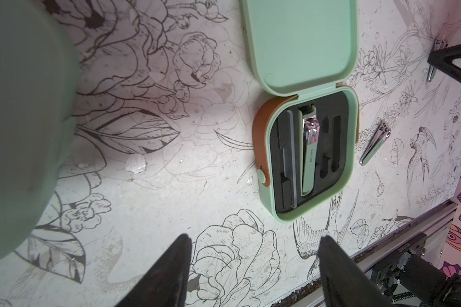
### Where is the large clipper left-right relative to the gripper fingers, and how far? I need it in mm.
right by 48 mm

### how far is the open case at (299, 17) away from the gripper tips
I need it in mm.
approx. 151 mm

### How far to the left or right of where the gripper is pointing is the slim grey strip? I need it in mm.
right by 31 mm

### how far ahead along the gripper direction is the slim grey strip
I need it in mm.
approx. 83 mm

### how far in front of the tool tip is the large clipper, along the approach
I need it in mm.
approx. 92 mm

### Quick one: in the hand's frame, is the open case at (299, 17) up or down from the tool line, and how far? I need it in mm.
up by 92 mm

